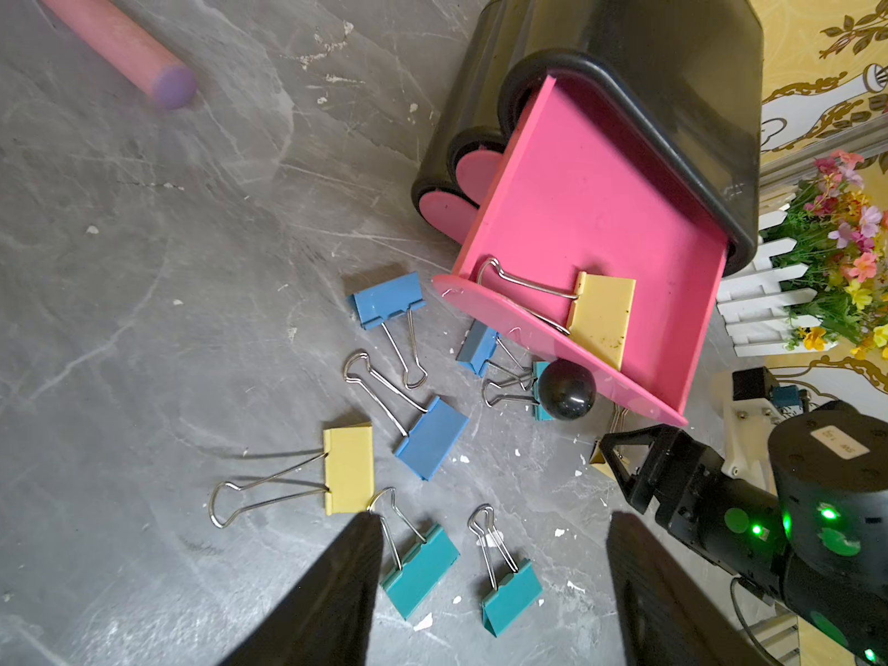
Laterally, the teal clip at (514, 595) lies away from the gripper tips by 0.8 in right.
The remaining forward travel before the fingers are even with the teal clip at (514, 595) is 4.3 in.
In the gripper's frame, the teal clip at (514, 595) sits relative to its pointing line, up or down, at 8.8 in down.
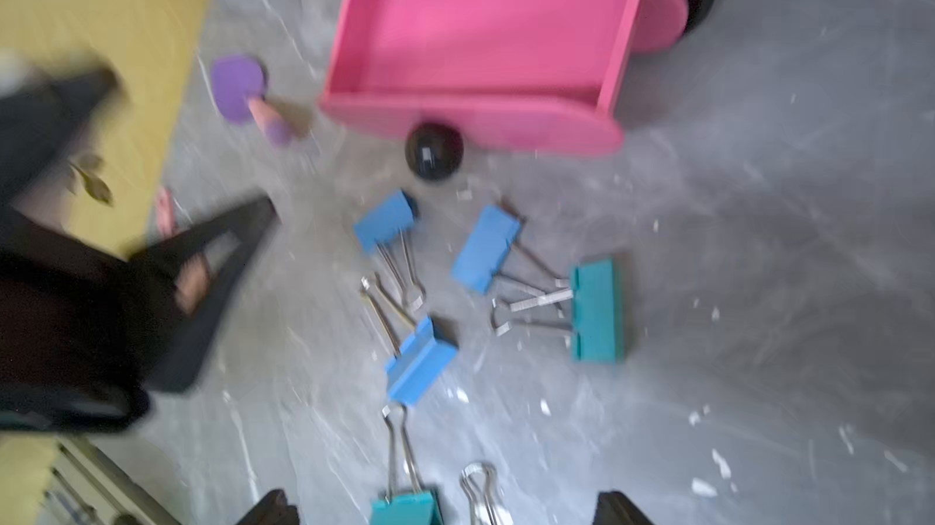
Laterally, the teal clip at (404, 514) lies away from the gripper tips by 0.9 in left.
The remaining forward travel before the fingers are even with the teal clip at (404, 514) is 4.0 in.
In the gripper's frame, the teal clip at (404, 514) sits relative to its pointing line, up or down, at 5.7 in down.
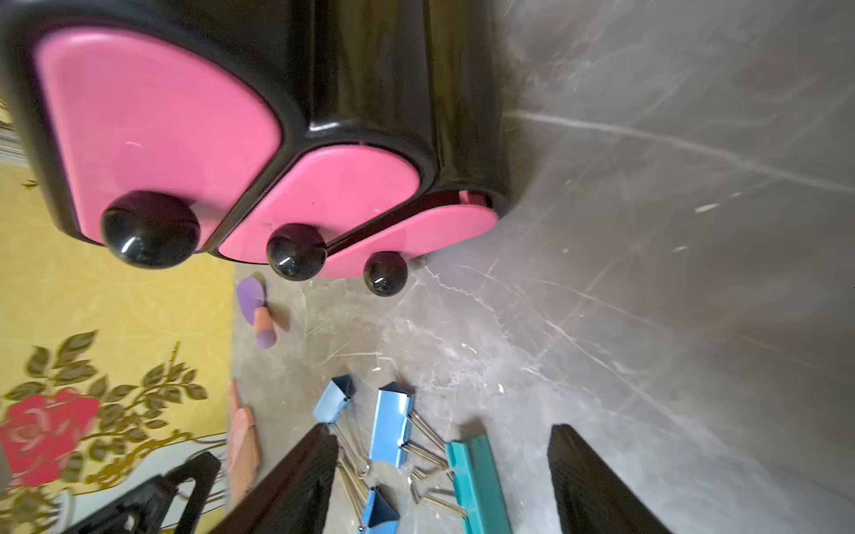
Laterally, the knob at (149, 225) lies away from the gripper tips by 4.3 in left.
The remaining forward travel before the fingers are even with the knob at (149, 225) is 1.8 in.
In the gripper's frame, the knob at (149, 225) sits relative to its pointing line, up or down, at 2.0 in up.
